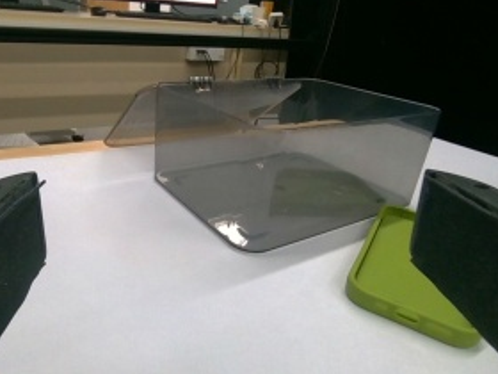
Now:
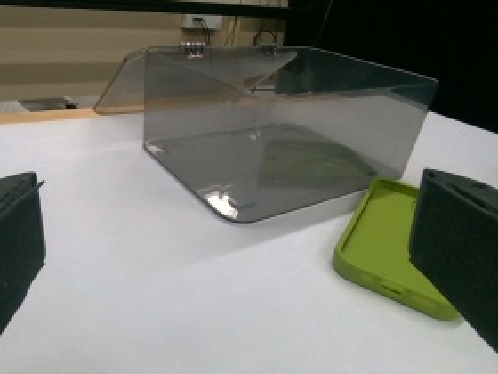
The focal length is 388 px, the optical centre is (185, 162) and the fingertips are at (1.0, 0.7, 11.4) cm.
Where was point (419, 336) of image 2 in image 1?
[437, 364]
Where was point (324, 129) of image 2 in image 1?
[332, 157]
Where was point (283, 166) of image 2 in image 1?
[292, 195]
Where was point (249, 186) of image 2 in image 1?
[260, 215]
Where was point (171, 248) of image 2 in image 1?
[186, 278]
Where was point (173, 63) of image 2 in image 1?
[182, 96]
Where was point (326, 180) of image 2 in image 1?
[335, 208]
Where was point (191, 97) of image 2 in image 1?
[201, 129]
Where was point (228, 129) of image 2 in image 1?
[238, 159]
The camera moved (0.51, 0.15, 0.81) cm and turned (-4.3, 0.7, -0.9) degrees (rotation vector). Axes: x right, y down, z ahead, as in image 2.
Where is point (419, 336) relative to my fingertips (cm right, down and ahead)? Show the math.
In image 1: (437, 364)
Lens distortion: small
Corrected for the turn = (437, 364) rotated by (4.3, -0.7, 0.9) degrees = (419, 331)
Shift in y = 331 - 336 = -5 px, too small to triangulate
Estimated depth ~ 20.5 cm
Right of the camera ~ 12.5 cm
Down from the camera ~ 9.3 cm
From the fingertips = (right, down, depth) - fingertips = (12.5, 9.3, 20.5) - (1.0, 0.7, 11.4) = (11.5, 8.6, 9.1) cm
Would the fingertips close on that exact spot? no
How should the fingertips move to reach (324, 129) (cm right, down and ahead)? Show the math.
In image 1: (332, 157)
Lens distortion: small
Corrected for the turn = (332, 157) rotated by (4.3, -0.7, 0.9) degrees = (327, 130)
Shift in x = 327 - 324 = 3 px, too small to triangulate
Estimated depth ~ 28.6 cm
Right of the camera = (x - centre x) * depth / focal length = (324 - 185) * 28.6 / 388 = 10.2 cm
Down from the camera = (y - centre y) * depth / focal length = (129 - 162) * 28.6 / 388 = -2.4 cm
From the fingertips = (right, down, depth) - fingertips = (10.2, -2.4, 28.6) - (1.0, 0.7, 11.4) = (9.2, -3.1, 17.2) cm
Would the fingertips close on that exact spot? no
